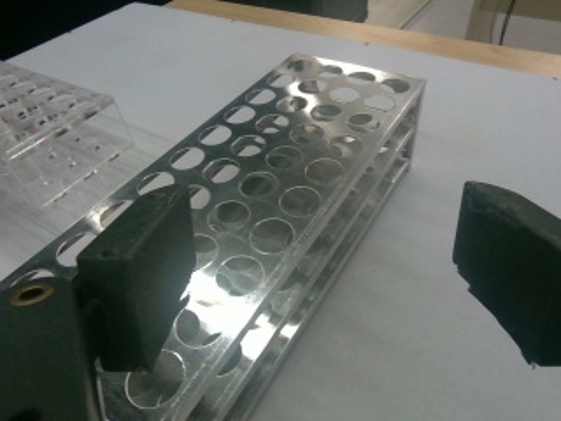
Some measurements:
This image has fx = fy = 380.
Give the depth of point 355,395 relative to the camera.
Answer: 0.186 metres
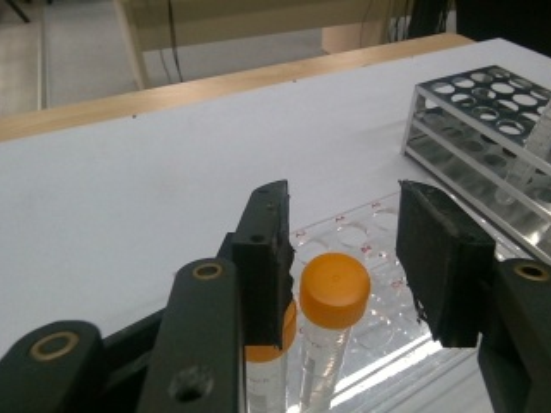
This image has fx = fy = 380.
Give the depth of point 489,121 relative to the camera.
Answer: 0.267 metres
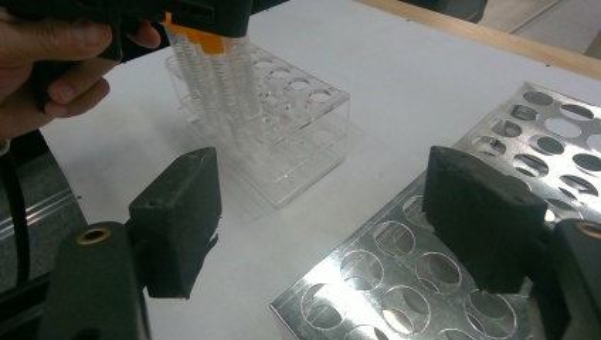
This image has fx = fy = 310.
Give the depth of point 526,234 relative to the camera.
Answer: 0.068 metres
